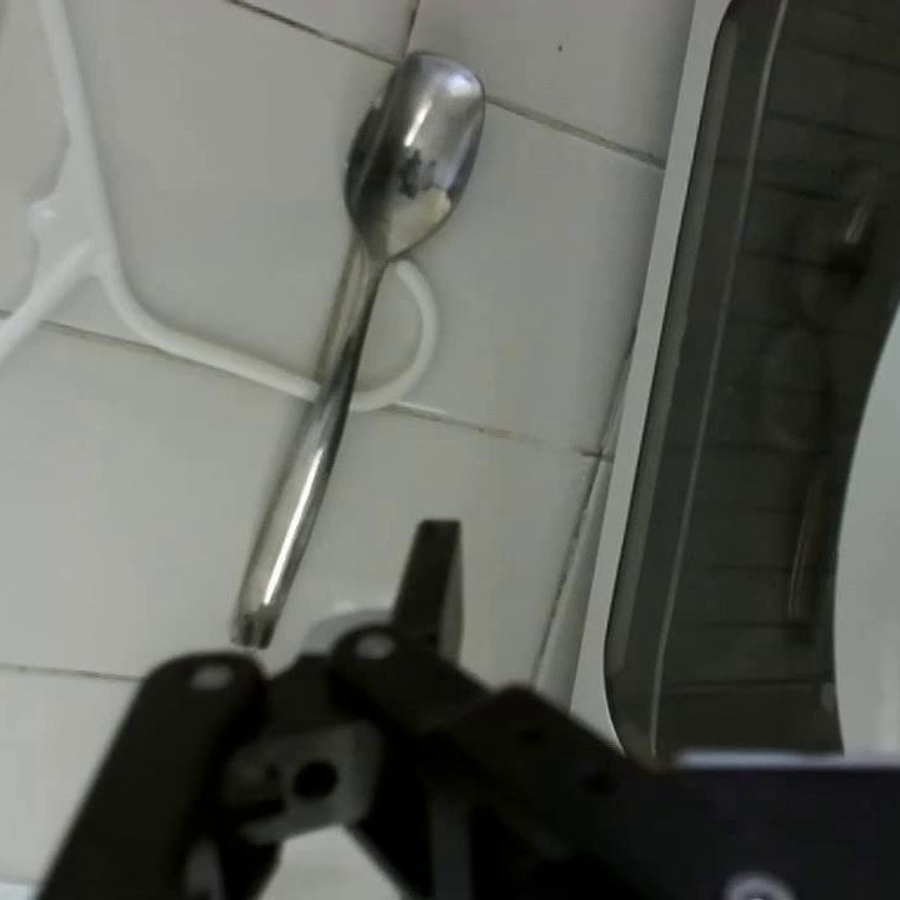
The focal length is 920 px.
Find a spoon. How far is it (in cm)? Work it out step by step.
Position in the image: (416, 141)
Opposite edges: (232, 634), (448, 59)
Apparent size = √((448 - 232)² + (634 - 59)²) = 614 px
Actual size ≈ 20.5 cm
Distance = focal length × actual size / apparent size = 920 × 20.5 / 614 = 30.7 cm
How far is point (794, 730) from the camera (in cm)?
33.5
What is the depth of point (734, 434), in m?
0.374
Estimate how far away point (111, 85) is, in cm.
27.4
